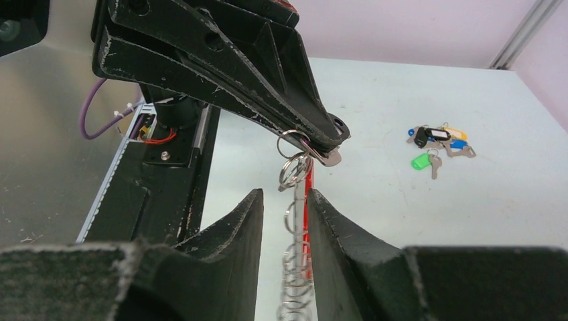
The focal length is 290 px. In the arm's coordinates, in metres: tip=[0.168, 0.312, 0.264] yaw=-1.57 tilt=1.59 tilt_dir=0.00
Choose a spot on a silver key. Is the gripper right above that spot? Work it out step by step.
Silver key: at (435, 160)
Where the gripper would land: (266, 312)
Offset right in the image ≈ 0.285 m
Offset up in the image ≈ 0.248 m
Image right, in the arm's axes = (cos(yaw), sin(yaw)) = (cos(-1.57), sin(-1.57)) = (0.001, -1.000)
Image up, in the arm's axes = (-sin(yaw), cos(yaw)) = (1.000, 0.001)
Move = offset right × image right + offset up × image up = 0.285 × (0.001, -1.000) + 0.248 × (1.000, 0.001) = (0.248, -0.285) m
New position = tip + move = (0.168, 0.312) + (0.248, -0.285) = (0.416, 0.027) m
Distance to move = √(0.248² + (-0.285)²) = 0.378 m
Lined up (within 0.02 m)? 0.378 ≥ 0.02, so no
